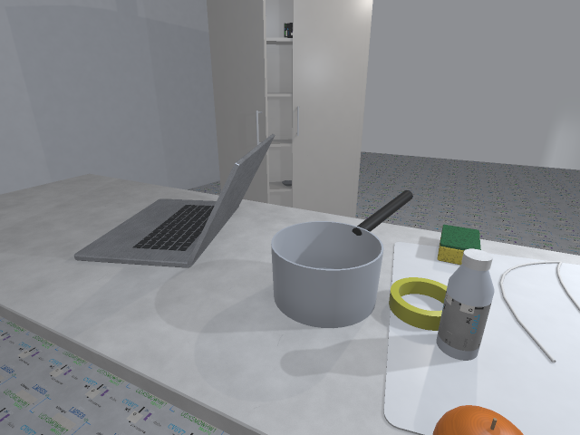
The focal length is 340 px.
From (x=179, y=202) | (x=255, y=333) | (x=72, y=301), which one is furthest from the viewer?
(x=179, y=202)

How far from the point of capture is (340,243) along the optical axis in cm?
59.6

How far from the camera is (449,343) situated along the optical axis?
0.416 meters

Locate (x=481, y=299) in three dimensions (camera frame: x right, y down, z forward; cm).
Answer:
(21.8, 9.3, 38.2)

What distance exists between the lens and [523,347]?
1.429 feet

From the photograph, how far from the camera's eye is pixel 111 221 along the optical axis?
839 millimetres

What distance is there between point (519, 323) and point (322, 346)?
288 millimetres

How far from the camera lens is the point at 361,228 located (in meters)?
0.562

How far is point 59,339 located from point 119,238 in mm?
284

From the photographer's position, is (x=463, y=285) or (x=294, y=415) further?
(x=463, y=285)

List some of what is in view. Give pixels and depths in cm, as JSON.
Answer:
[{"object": "pot", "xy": [330, 287], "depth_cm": 44.6}, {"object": "bottle", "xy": [466, 306], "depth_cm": 38.9}]

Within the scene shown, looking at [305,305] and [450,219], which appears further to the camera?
[450,219]

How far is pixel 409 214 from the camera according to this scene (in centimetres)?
257.5

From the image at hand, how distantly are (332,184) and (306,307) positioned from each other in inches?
68.85

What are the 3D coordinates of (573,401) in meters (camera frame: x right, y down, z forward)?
(0.306, 0.198, 0.362)

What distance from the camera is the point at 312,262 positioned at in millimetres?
616

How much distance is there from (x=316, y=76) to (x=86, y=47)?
5.230 feet

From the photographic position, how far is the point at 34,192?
1.064m
